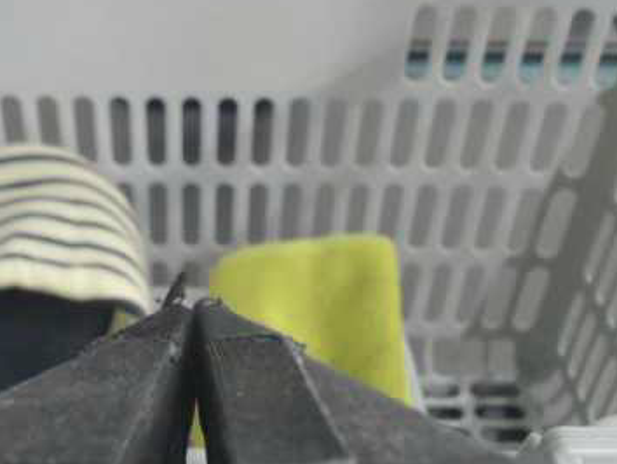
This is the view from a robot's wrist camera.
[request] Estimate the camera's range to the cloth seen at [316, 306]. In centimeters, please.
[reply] That's 43.5 centimeters.
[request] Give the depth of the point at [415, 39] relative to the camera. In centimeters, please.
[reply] The camera is 47.9 centimeters from the point at [415, 39].
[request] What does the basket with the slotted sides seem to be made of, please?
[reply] Light grey plastic
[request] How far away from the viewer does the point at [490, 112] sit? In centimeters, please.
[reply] Looks like 49.9 centimeters.
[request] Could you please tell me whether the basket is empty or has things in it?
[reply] The basket has things in it.
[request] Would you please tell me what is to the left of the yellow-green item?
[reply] A cream-coloured item with dark stripes is to the left of it.
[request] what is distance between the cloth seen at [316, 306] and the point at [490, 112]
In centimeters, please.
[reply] It comes to 12.9 centimeters.
